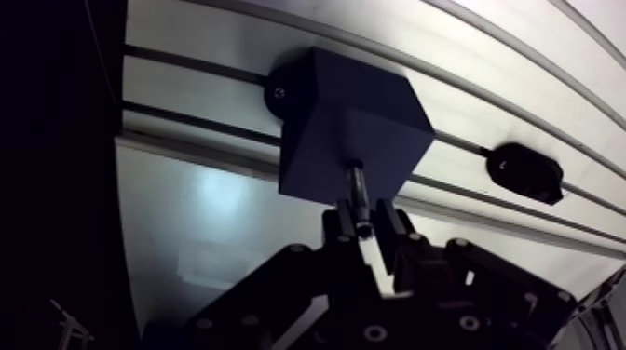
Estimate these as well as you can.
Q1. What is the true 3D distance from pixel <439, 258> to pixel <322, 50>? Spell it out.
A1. seventeen centimetres

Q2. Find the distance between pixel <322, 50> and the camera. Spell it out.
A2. twenty-three centimetres

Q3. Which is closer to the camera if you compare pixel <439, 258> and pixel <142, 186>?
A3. pixel <439, 258>

